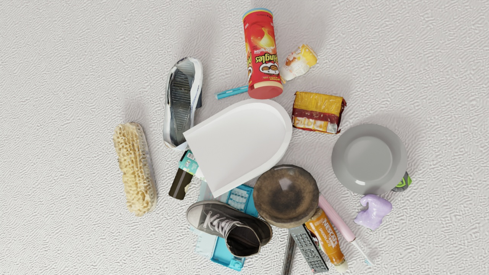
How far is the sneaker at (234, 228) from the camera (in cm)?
88.2
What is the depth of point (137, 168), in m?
0.978
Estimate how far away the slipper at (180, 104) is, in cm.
97.0
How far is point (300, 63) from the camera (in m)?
0.867
